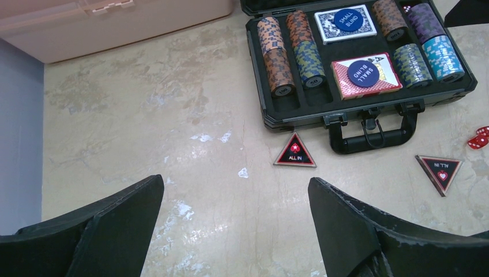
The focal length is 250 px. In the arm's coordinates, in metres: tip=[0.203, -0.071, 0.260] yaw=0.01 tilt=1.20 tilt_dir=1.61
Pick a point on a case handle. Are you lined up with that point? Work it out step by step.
Case handle: pixel (369, 139)
Where the gripper would land if it went straight down: (254, 213)
Error right in the image ≈ 0.182 m
Error up in the image ≈ 0.109 m
Image right, in the arm's axes = (cos(yaw), sin(yaw)) = (cos(0.01), sin(0.01)) = (1.000, 0.010)
Image up, in the arm's axes = (-sin(yaw), cos(yaw)) = (-0.010, 1.000)
Move = error right × image right + error up × image up = 0.182 × (1.000, 0.010) + 0.109 × (-0.010, 1.000) = (0.181, 0.111) m
Target = tip + move = (0.203, -0.071) + (0.181, 0.111) = (0.384, 0.040) m
Distance to move = √(0.181² + 0.111²) = 0.212 m
Lined up (within 0.02 m)? 0.212 ≥ 0.02, so no
